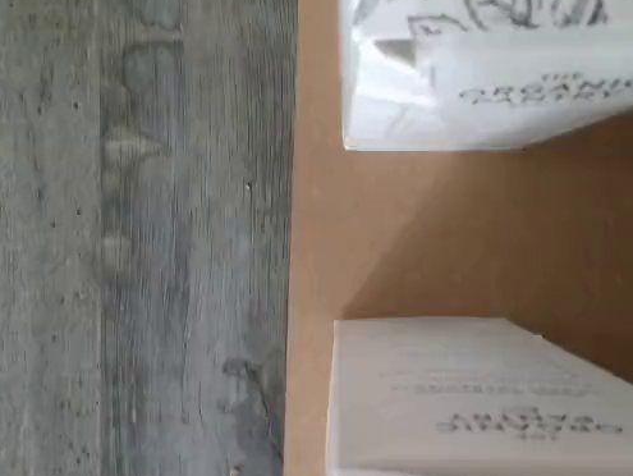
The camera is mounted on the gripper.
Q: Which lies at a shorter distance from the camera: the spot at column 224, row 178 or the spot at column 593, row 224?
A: the spot at column 593, row 224
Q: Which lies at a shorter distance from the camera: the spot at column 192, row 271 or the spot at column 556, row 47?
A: the spot at column 556, row 47
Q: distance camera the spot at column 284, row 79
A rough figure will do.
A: 36 centimeters
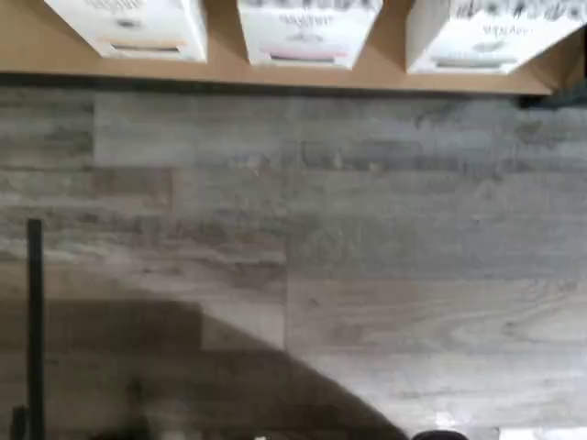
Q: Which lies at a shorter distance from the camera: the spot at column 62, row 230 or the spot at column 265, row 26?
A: the spot at column 265, row 26
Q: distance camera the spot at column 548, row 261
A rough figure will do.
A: 73 centimeters
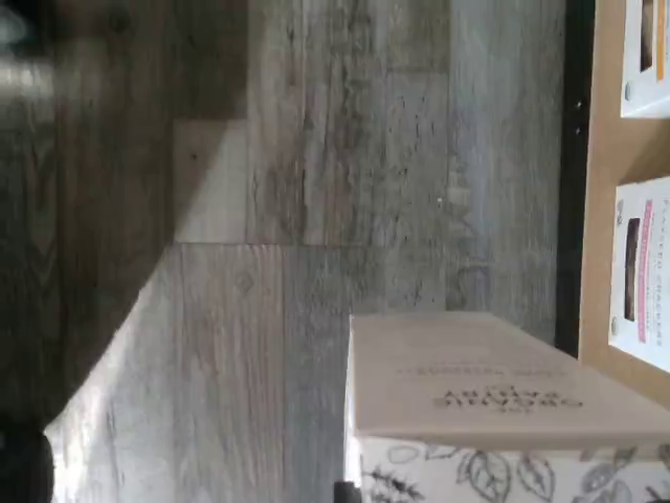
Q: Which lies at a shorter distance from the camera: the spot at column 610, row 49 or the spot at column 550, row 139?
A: the spot at column 610, row 49
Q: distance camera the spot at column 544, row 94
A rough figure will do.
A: 54 centimeters
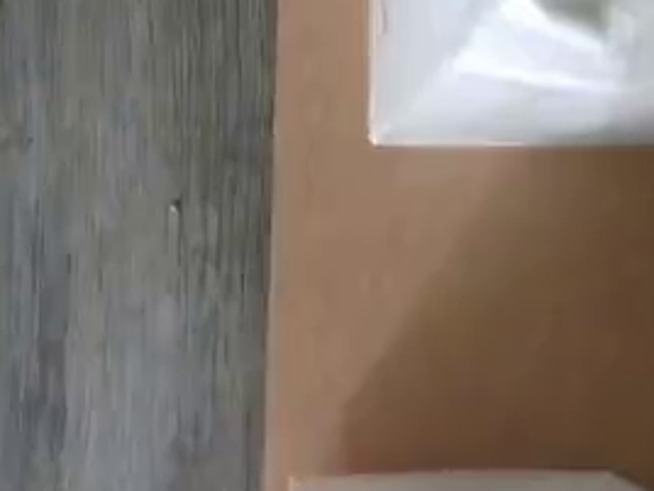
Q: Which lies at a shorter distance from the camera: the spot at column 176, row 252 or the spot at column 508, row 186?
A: the spot at column 508, row 186
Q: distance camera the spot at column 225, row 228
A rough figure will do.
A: 37 centimeters
